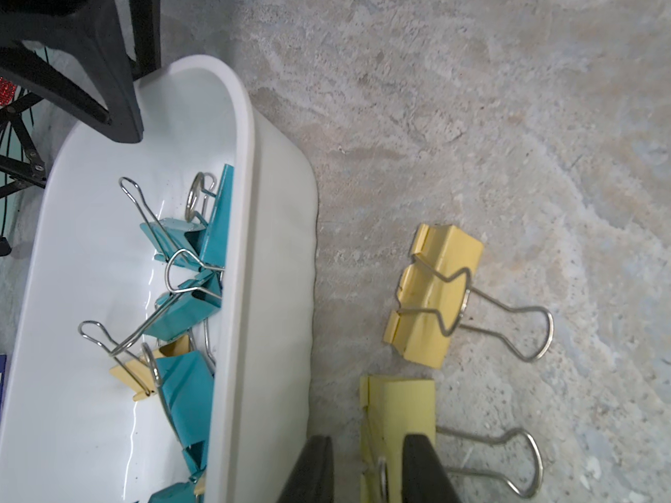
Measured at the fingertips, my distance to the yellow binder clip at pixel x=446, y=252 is 7.0 centimetres.
